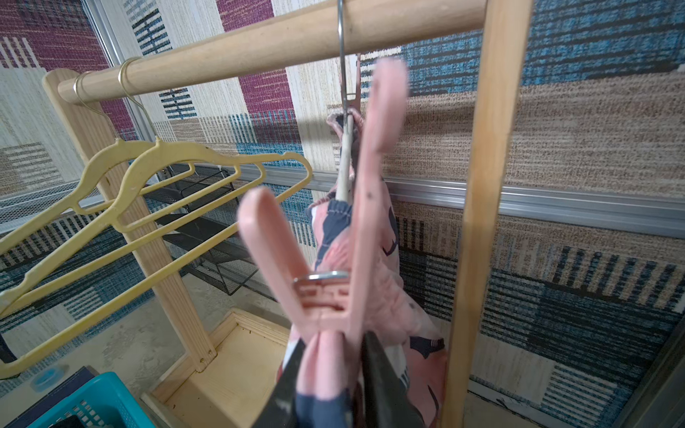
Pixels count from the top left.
1. Any idea how far the surface at (605, 393) is from the surface at (219, 106) in millimetres? A rough figure will do. Leave out the unit.
879
2. Which has the larger distance to the camera, the surface at (385, 146) or the surface at (560, 140)?
surface at (560, 140)
3. Tell me how far into the scene the surface at (605, 393) sits, measured from the camera. Give it in millimetres. A rough figure will do. Leave out the unit.
373
4. What's nearer the camera in this picture, the surface at (149, 67) or the surface at (254, 40)?
surface at (254, 40)
